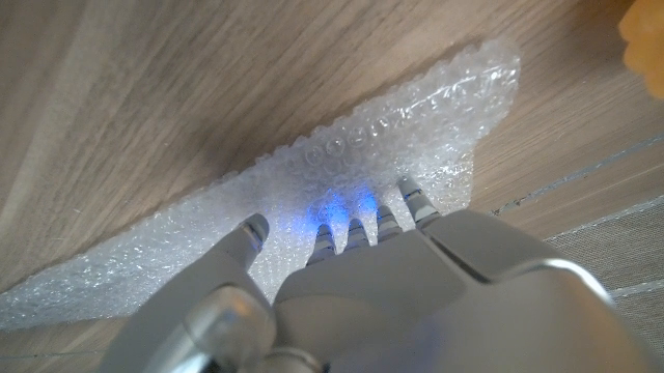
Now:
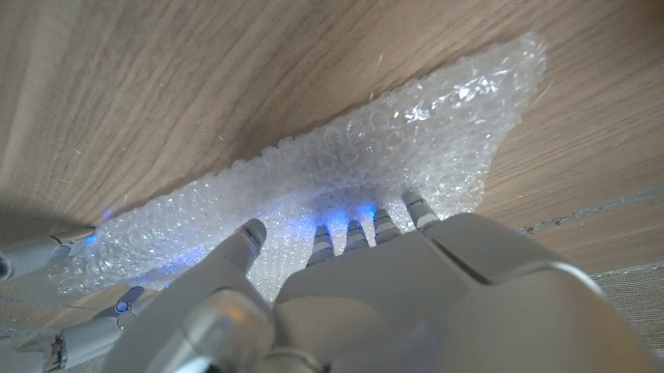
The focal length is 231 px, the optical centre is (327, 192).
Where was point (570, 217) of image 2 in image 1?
[526, 197]
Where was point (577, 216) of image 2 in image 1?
[532, 195]
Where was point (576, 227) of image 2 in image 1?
[532, 204]
